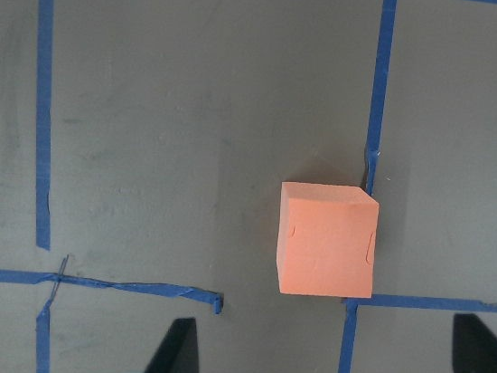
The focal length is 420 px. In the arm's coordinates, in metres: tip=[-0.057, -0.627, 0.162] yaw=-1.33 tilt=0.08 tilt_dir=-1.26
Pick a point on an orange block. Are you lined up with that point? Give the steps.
Orange block: at (328, 222)
Where the gripper would land: (298, 250)
Offset right in the picture ≈ 0.019 m
Offset up in the picture ≈ 0.018 m
Picture right, in the arm's axes = (cos(yaw), sin(yaw)) = (cos(-1.33), sin(-1.33)) = (0.238, -0.971)
Picture up, in the arm's axes = (-sin(yaw), cos(yaw)) = (0.971, 0.238)
Move = offset right × picture right + offset up × picture up = 0.019 × (0.238, -0.971) + 0.018 × (0.971, 0.238) = (0.022, -0.014) m
Goal = tip + move = (-0.057, -0.627) + (0.022, -0.014) = (-0.035, -0.641) m
Length of the move = √(0.022² + (-0.014)²) = 0.026 m
Lined up (within 0.02 m)? 0.026 ≥ 0.02, so no
